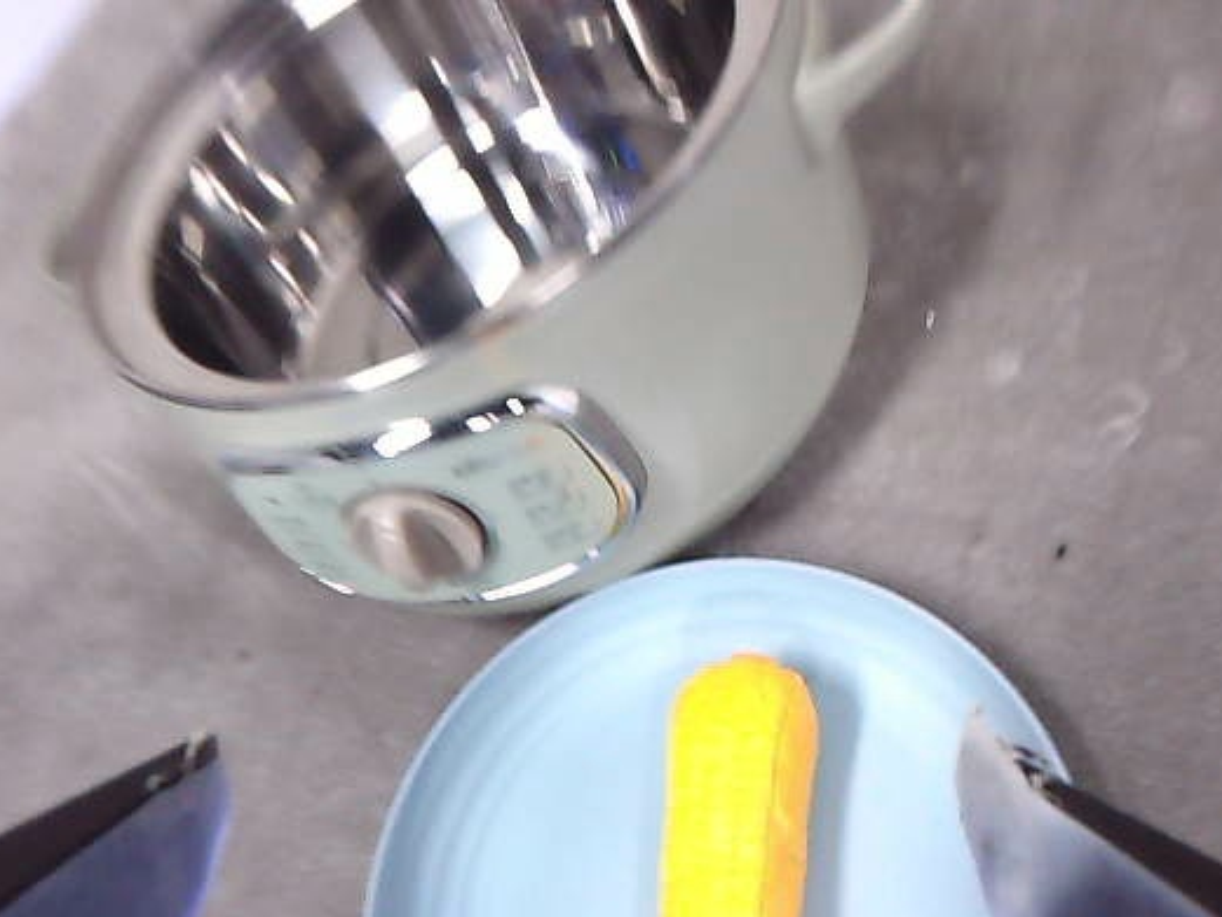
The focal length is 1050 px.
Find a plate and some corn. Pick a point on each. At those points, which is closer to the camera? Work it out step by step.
Plate: pixel (512, 890), depth ≈ 32.4 cm
Corn: pixel (740, 772), depth ≈ 27.8 cm
Comparison: 27.8 < 32.4
Answer: corn
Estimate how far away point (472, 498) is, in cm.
29.4
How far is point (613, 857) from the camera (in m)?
0.318
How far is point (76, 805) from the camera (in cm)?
10.2
